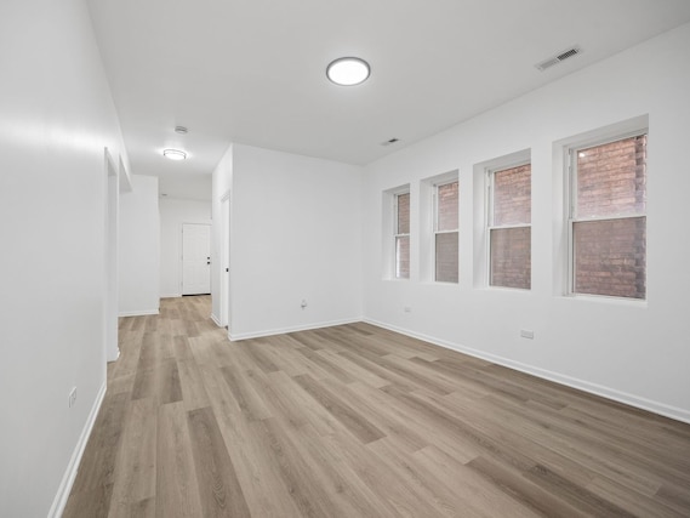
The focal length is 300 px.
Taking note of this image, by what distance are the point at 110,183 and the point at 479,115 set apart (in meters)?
4.27

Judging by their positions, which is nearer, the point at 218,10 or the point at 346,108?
the point at 218,10

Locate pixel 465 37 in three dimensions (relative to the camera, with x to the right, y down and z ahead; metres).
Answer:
(0.90, -1.67, 2.32)

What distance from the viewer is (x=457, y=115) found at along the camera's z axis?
359 centimetres

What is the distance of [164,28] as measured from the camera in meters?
2.17

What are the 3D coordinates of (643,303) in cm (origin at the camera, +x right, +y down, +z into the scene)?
(234, 35, 245)

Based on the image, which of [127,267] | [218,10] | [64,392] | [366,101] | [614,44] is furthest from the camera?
[127,267]

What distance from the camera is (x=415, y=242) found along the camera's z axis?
4.48 metres

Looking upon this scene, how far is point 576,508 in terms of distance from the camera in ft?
4.80

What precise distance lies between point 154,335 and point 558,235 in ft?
17.6

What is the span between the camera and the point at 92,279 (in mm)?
2183

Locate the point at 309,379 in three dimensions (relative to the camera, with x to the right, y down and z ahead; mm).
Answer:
(-347, 1166, 2949)

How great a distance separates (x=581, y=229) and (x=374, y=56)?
2448 millimetres

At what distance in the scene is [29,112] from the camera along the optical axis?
44.6 inches

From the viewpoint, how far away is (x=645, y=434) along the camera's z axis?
2.05 metres

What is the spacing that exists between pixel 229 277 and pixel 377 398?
108 inches

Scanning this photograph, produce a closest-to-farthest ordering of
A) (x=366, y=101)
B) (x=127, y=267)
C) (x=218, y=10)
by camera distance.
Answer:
(x=218, y=10) < (x=366, y=101) < (x=127, y=267)

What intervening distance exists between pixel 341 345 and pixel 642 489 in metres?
2.92

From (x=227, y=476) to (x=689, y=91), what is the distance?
392 cm

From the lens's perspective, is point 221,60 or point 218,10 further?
point 221,60

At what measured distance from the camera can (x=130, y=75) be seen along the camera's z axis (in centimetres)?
271

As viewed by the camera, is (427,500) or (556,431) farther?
(556,431)

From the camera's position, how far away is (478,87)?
9.88 feet
